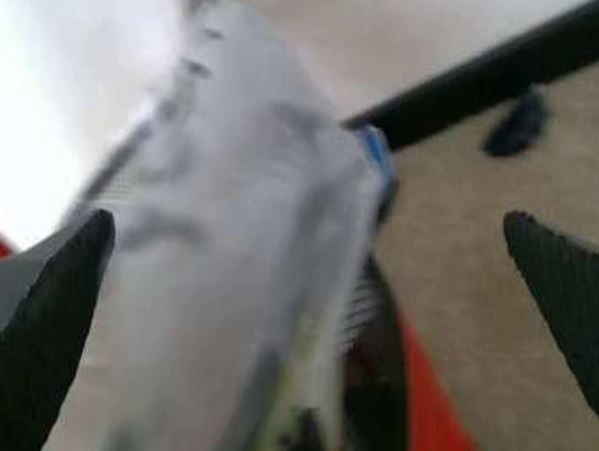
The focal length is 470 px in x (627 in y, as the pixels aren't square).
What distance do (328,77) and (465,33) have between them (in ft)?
0.46

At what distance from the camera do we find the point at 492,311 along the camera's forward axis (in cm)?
40.8

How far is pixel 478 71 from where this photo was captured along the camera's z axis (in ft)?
1.55

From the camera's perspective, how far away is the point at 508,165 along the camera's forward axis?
0.46 meters

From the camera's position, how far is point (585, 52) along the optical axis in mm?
440

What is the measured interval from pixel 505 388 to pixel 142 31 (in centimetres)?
45.2

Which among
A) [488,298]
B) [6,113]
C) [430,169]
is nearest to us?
[488,298]

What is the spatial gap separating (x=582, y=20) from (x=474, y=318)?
216mm

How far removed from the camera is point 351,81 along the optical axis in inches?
20.34

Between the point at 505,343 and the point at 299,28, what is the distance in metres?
0.29

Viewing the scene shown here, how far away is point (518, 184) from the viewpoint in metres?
0.44

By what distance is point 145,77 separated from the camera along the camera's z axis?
1.846 ft

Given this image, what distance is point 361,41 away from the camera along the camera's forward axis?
0.48 meters

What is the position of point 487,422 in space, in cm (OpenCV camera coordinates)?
(14.1, 11.2, 36.9)

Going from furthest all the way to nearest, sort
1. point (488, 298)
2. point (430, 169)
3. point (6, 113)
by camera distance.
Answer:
point (6, 113) > point (430, 169) > point (488, 298)

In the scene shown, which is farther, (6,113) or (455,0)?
(6,113)

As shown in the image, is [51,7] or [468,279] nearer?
[468,279]

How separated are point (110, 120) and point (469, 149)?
0.45m

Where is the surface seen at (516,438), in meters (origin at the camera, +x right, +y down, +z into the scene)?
(0.155, 0.115, 0.352)

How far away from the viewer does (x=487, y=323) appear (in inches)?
16.04

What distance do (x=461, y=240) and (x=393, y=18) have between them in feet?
0.57

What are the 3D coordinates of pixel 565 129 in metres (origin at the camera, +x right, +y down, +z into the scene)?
(0.237, -0.065, 0.438)

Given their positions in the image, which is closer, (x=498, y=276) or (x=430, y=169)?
(x=498, y=276)
